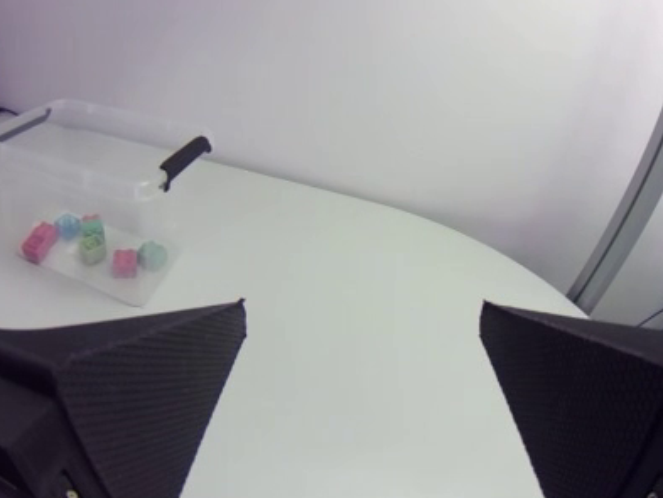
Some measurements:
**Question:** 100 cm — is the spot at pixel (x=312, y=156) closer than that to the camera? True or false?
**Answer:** True.

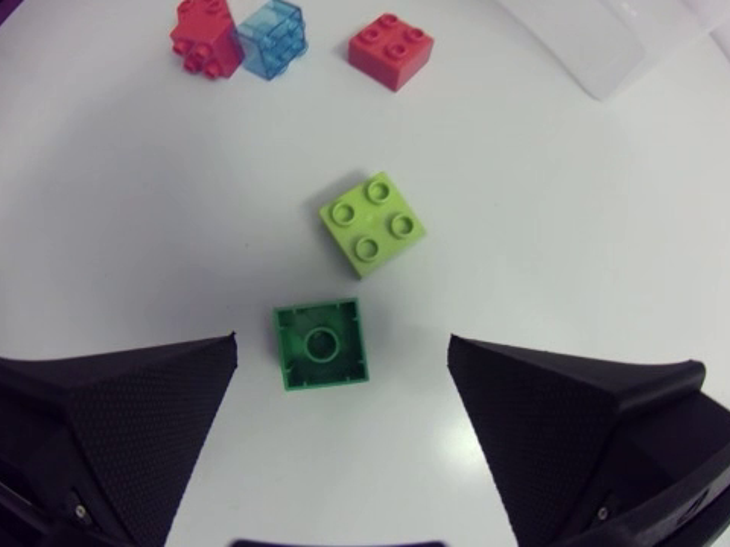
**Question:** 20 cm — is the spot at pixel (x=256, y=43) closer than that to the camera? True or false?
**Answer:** True.

